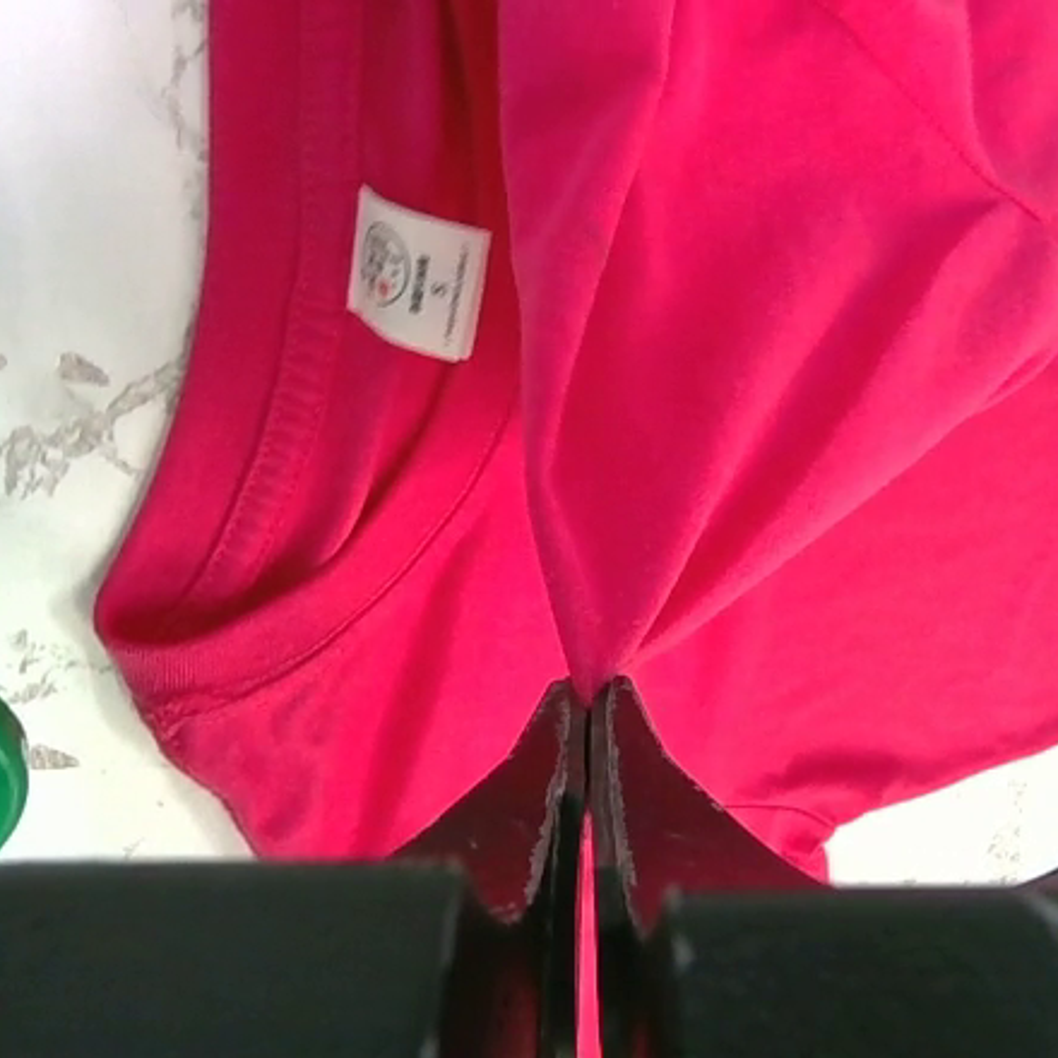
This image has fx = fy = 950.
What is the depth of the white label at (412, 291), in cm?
17.9
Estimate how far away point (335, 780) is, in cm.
24.6
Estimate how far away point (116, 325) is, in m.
0.182
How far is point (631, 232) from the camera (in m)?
0.200
